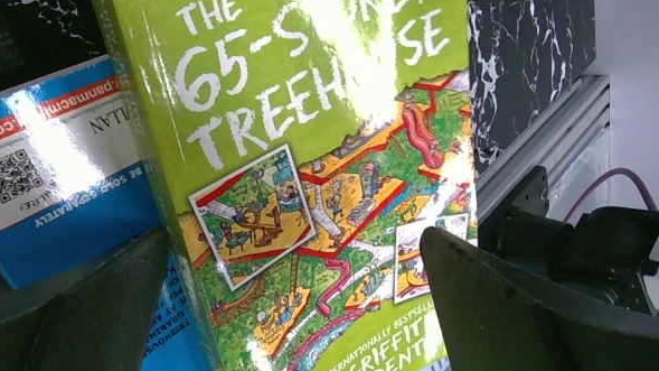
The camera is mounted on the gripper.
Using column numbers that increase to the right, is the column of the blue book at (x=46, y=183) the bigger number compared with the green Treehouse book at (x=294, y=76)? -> no
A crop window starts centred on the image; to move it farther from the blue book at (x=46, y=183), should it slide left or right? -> right
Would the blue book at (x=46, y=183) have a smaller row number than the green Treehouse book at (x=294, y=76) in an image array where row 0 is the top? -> no
